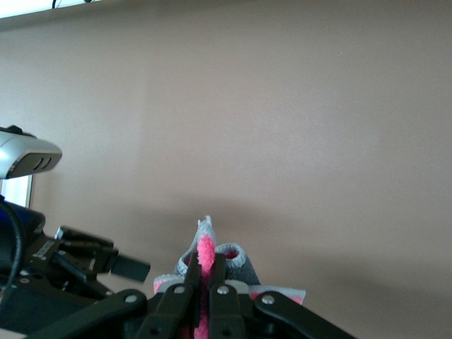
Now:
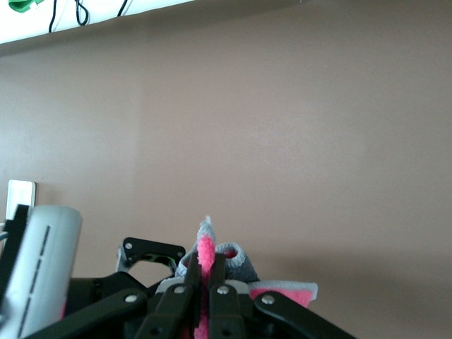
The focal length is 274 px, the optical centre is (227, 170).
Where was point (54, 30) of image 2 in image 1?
[57, 5]
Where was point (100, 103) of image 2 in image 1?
[104, 83]
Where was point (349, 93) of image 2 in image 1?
[365, 81]
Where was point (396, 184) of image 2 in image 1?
[409, 175]
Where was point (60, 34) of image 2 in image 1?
[64, 10]
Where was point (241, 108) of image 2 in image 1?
[252, 93]
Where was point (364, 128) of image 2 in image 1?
[378, 117]
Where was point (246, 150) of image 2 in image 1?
[255, 135]
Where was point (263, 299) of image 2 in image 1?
on the gripper
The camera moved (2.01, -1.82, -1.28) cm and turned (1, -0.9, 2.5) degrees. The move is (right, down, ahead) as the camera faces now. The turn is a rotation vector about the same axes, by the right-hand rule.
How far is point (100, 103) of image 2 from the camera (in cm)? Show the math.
In image 1: (104, 83)
Lens distortion: small
With the camera's turn undone = (104, 83) rotated by (-1, 0.9, -2.5) degrees = (106, 94)
Disparity in y = 94 - 103 = -9 px, too small to triangulate
Depth by eye ≈ 65.9 cm
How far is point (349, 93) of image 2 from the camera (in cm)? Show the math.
In image 1: (365, 81)
Lens distortion: small
With the camera's turn undone = (365, 81) rotated by (-1, 0.9, -2.5) degrees = (366, 80)
Disparity in x = 366 - 349 = 17 px
Pixels from centre = 366 - 227 = 139 px
Depth = (focal length * move right - pixels from centre * move ahead) / disparity = (274 * 2.01 - 139 * (-1.28)) / 17 = (550.74 - (-177.92)) / 17 = 728.66 / 17 = 42.9 cm
